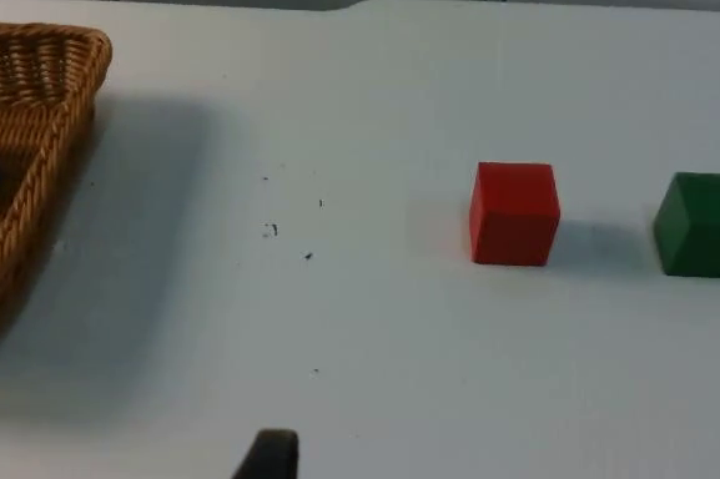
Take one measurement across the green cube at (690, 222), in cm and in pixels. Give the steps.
Physical size ≈ 6.8 cm
Edge pixels: (690, 172), (690, 276)
Apparent size = 276 - 172 = 104 px
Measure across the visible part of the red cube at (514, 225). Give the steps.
Physical size ≈ 6.8 cm
Edge pixels: (513, 264), (516, 163)
Apparent size = √((516 - 513)² + (264 - 163)²) = 101 px
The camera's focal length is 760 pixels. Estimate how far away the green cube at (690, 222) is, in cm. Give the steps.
Depth = focal length · physical size / apparent size = 760 · 6.8 / 104 = 49.7 cm
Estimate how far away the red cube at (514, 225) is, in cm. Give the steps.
Depth = focal length · physical size / apparent size = 760 · 6.8 / 101 = 51.2 cm
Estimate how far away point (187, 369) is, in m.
0.473
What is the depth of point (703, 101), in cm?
64.9
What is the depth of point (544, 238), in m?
0.500
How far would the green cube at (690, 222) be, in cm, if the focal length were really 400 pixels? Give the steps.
Depth = focal length · physical size / apparent size = 400 · 6.8 / 104 = 26.2 cm
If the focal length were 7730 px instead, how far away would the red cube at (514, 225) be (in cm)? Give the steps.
Depth = focal length · physical size / apparent size = 7730 · 6.8 / 101 = 520.4 cm
